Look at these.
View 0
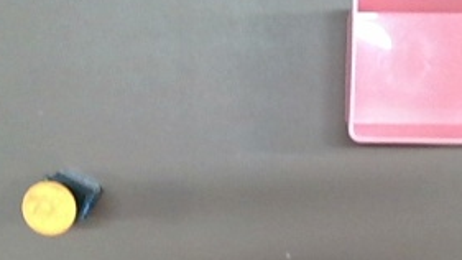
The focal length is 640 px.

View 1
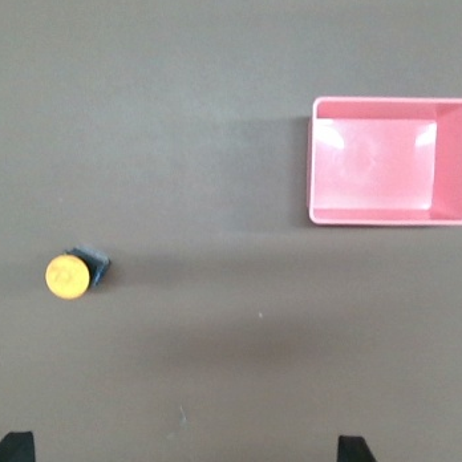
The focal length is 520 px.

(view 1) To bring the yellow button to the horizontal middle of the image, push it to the right.
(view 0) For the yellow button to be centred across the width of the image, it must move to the right.
